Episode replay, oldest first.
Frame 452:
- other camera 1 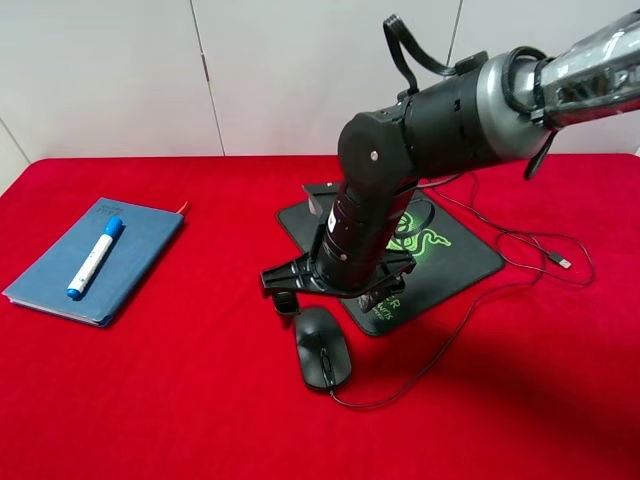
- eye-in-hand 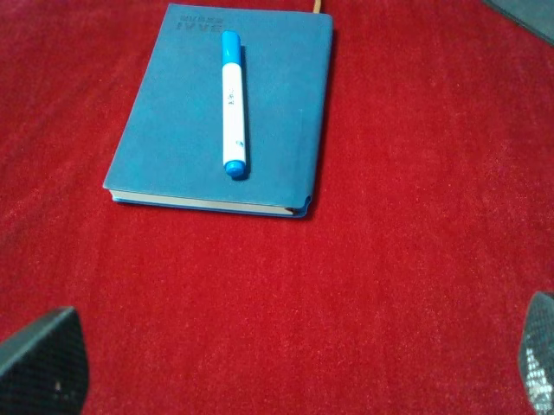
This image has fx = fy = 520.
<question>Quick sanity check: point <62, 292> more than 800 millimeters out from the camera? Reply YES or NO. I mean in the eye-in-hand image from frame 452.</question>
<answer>NO</answer>
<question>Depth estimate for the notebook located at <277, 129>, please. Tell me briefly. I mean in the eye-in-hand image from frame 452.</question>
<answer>Somewhere near 407 millimeters.</answer>
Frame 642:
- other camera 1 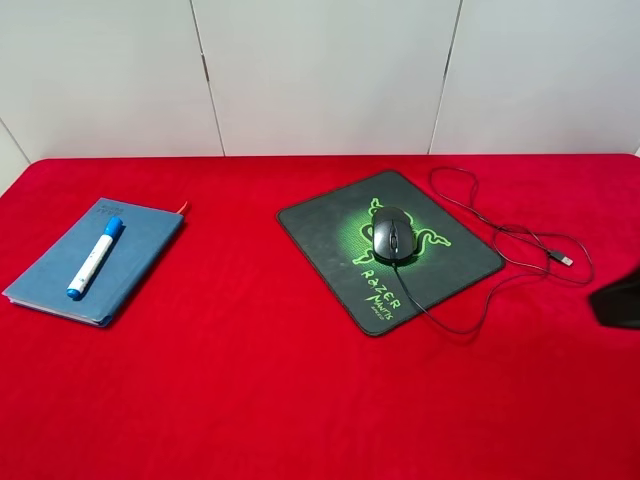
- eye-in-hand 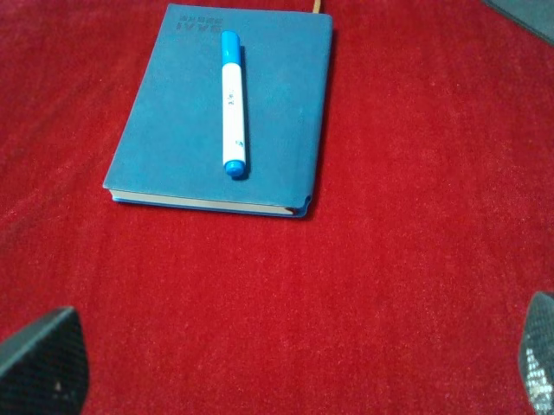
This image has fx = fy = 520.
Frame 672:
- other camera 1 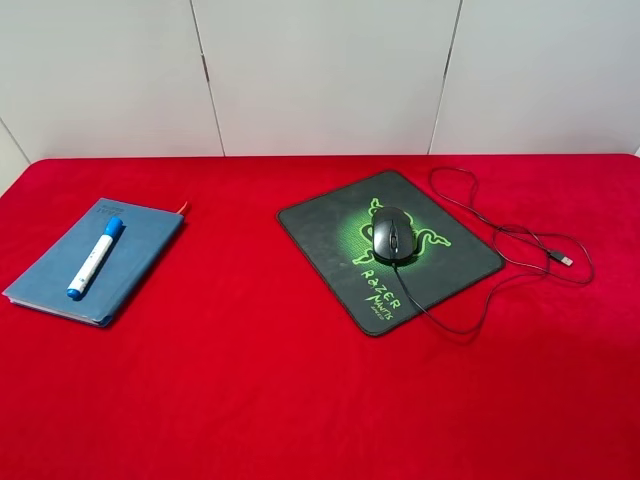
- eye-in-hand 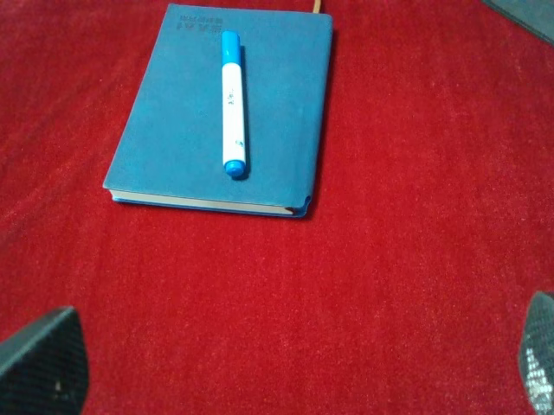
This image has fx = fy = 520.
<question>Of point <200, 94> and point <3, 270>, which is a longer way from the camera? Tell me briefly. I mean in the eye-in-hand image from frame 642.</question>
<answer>Point <200, 94> is the more distant one.</answer>
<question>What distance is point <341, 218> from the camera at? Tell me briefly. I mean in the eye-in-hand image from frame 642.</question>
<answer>Maybe 381 millimeters.</answer>
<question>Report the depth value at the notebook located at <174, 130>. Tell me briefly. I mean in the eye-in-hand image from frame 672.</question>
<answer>I'd say 409 millimeters.</answer>
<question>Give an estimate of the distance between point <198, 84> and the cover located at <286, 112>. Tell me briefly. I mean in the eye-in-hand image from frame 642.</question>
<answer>Roughly 79 millimeters in a straight line.</answer>
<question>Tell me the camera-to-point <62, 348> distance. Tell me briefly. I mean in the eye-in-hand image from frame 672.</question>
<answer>Roughly 98 millimeters.</answer>
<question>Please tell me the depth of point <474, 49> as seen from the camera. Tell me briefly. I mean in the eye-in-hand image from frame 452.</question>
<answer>About 467 millimeters from the camera.</answer>
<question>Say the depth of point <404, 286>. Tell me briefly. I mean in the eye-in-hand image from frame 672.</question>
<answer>Close to 353 millimeters.</answer>
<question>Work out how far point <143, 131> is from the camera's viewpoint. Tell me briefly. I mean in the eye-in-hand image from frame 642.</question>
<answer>408 millimeters, roughly.</answer>
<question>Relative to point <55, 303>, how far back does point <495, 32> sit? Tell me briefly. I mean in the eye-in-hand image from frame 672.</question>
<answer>It's 123 millimeters farther away.</answer>
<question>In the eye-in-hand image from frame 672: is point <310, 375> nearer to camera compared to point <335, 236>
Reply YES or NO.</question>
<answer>YES</answer>
